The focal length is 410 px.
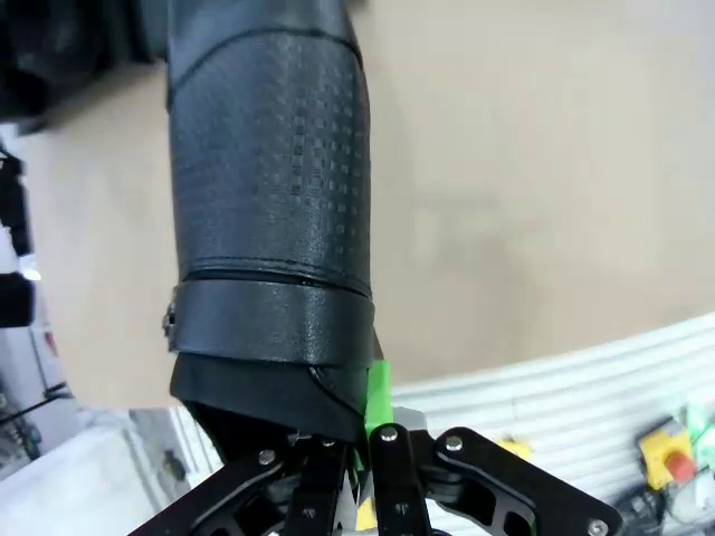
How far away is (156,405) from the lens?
433mm

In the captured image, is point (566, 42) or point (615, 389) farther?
point (615, 389)

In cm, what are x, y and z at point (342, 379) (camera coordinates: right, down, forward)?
(-0.5, 3.0, 11.3)

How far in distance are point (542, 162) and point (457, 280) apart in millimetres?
138

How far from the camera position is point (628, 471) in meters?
0.491

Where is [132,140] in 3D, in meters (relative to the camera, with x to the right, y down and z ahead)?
(-0.257, -0.153, 0.395)

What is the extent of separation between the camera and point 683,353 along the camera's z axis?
45.9cm

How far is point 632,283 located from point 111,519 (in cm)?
182.5

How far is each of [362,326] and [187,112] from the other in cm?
9.9

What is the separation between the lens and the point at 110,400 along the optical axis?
44.5 cm

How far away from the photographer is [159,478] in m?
1.503

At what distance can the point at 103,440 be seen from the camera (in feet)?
4.417

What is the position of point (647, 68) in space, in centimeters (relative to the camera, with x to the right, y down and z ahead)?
(30.1, -21.5, 30.6)

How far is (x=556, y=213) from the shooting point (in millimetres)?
345

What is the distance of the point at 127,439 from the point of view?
1466 mm

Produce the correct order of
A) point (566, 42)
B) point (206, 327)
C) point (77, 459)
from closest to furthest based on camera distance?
1. point (206, 327)
2. point (566, 42)
3. point (77, 459)

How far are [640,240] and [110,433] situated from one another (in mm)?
1854

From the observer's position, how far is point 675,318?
13.26 inches

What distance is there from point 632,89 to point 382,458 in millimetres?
418

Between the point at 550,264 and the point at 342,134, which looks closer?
the point at 342,134

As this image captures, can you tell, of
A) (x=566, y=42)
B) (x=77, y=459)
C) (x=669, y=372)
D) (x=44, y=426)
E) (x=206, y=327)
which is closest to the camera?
(x=206, y=327)

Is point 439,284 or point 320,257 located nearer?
point 320,257

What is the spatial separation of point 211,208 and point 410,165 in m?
0.270
